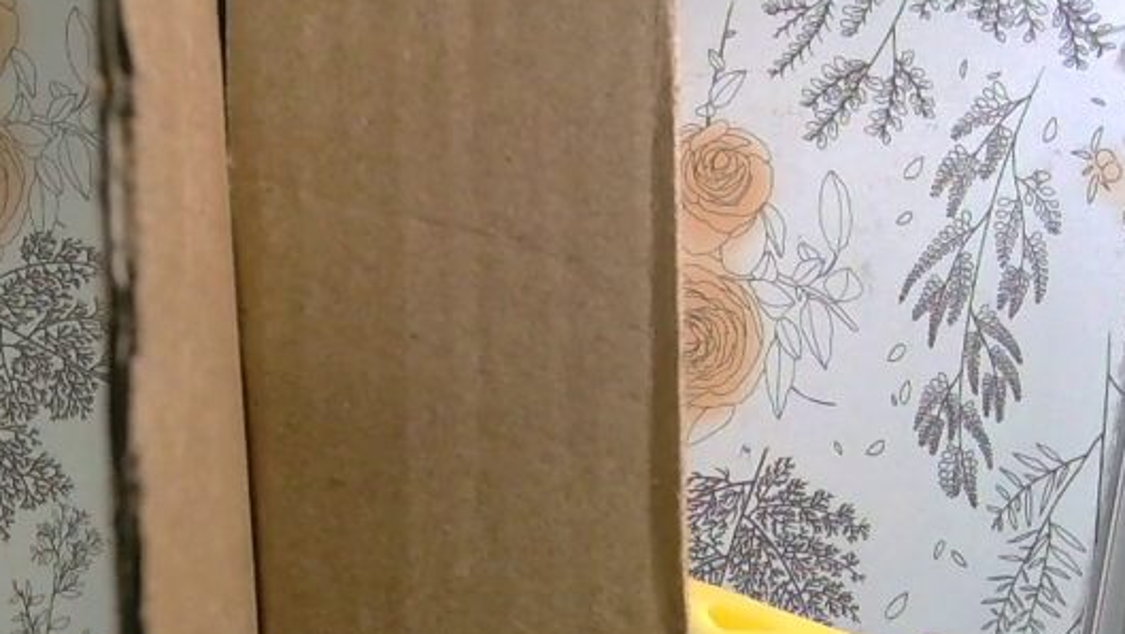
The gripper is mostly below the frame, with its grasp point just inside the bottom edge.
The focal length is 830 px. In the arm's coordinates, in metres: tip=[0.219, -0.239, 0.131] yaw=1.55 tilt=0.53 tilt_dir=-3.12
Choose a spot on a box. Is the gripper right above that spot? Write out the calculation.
Box: pixel (437, 235)
Where the gripper would land: (476, 625)
Gap right in the picture ≈ -0.002 m
Gap up in the picture ≈ 0.039 m
Picture right, in the arm's axes = (cos(yaw), sin(yaw)) = (cos(1.55), sin(1.55)) = (0.021, 1.000)
Picture up, in the arm's axes = (-sin(yaw), cos(yaw)) = (-1.000, 0.021)
Move = gap right · picture right + gap up · picture up = -0.002 · (0.021, 1.000) + 0.039 · (-1.000, 0.021) = (-0.039, -0.001) m
Target = tip + move = (0.219, -0.239) + (-0.039, -0.001) = (0.180, -0.240) m
Distance to move = √((-0.039)² + (-0.001)²) = 0.039 m
Lined up (within 0.02 m)? 0.039 ≥ 0.02, so no
